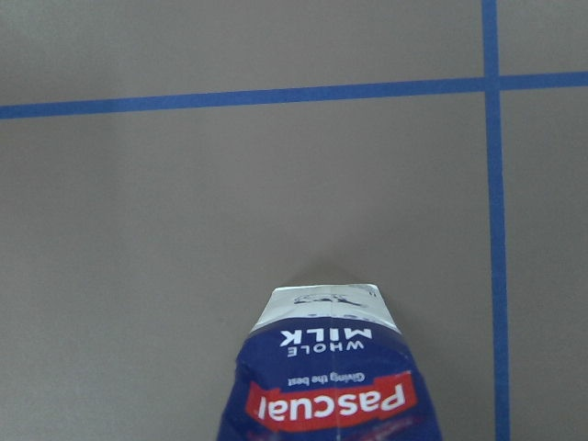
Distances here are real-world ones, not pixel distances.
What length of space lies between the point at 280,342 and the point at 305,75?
0.666 feet

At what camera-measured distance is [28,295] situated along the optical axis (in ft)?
1.059

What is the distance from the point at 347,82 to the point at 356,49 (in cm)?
2.4

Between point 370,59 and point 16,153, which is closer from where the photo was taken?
point 370,59

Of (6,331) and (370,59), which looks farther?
(6,331)

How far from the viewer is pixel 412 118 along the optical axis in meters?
0.300

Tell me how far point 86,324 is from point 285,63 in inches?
9.53

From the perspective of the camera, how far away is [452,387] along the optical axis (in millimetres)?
301

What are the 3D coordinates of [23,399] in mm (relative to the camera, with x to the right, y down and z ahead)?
(-207, 135, 324)

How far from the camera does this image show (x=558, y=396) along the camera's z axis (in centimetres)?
29.6

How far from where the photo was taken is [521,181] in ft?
0.970

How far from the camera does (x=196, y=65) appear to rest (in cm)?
31.1

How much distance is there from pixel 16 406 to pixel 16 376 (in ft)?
0.077

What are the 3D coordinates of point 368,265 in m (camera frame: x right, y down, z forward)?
(0.053, 0.030, 0.304)

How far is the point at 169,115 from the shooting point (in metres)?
0.313

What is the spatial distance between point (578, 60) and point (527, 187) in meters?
0.094

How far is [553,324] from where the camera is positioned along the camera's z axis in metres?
0.296

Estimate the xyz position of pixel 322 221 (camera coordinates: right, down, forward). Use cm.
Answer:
(2.0, -0.1, 30.6)

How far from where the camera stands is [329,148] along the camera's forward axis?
30.5cm

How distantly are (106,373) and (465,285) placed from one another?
0.887ft
